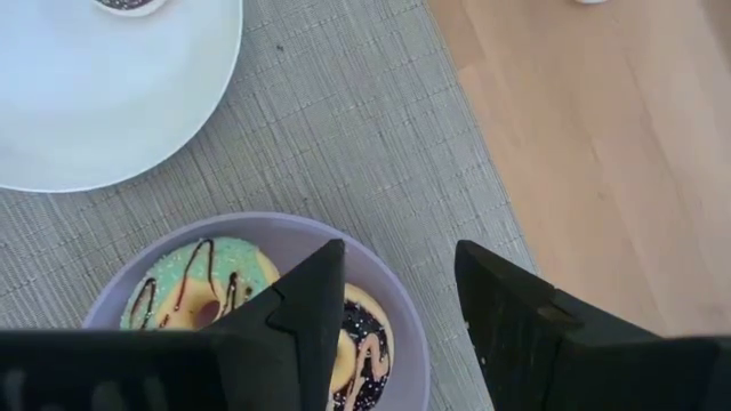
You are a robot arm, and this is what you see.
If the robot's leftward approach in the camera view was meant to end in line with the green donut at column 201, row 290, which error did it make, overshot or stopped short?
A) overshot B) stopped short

B

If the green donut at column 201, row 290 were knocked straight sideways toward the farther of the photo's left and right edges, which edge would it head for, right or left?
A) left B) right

B

